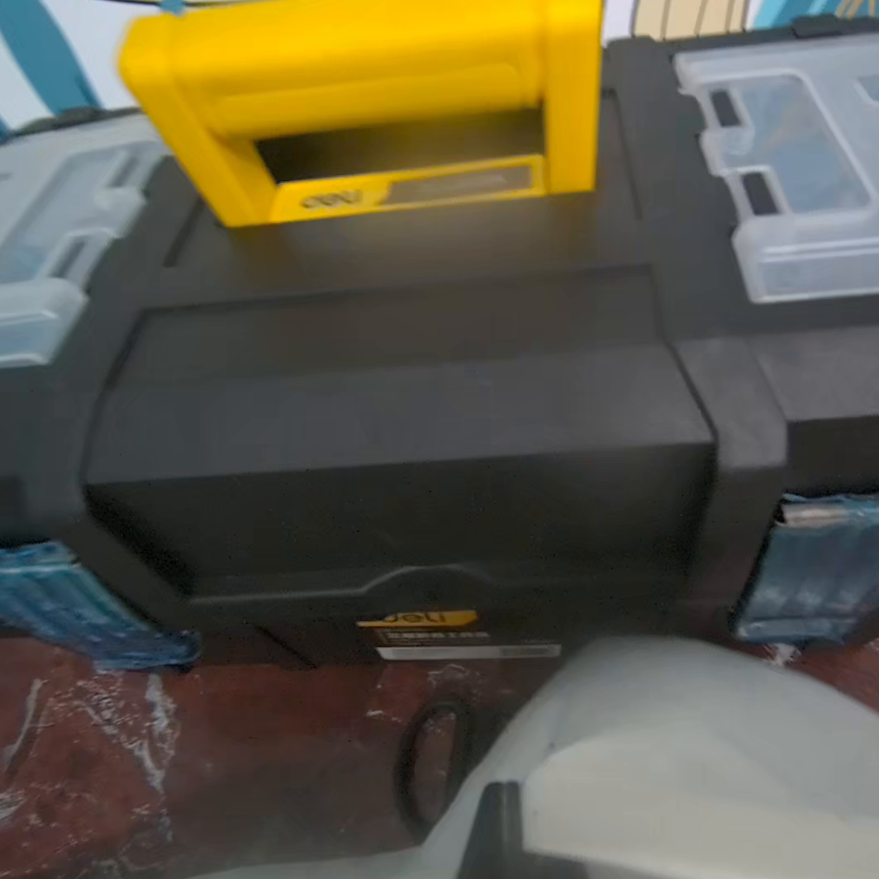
The left/right displacement of the toolbox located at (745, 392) relative to the tool tip is 5.5 cm right.
The approach depth from the fingertips to the toolbox is about 6.7 cm.
